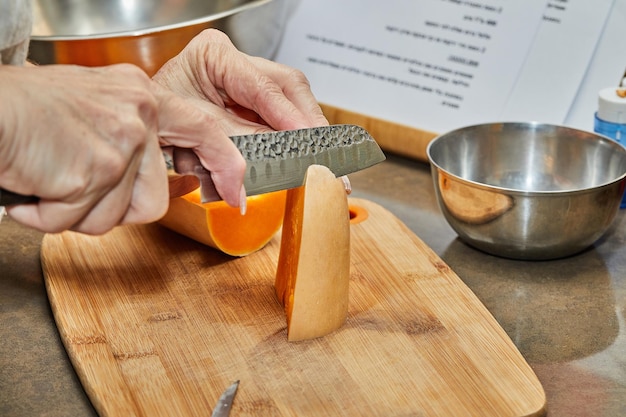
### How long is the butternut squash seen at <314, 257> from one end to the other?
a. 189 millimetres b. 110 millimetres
b

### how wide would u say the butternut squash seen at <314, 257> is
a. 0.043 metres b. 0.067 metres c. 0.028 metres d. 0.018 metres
a

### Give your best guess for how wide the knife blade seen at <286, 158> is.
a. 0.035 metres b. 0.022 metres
a

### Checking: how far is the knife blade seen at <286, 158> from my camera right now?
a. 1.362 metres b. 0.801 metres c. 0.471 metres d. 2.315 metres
b

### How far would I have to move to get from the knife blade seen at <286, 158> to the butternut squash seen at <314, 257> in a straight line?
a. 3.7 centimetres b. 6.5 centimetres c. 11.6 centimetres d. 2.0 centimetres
b

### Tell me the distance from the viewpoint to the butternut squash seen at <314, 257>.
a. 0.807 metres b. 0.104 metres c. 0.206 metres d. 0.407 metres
a

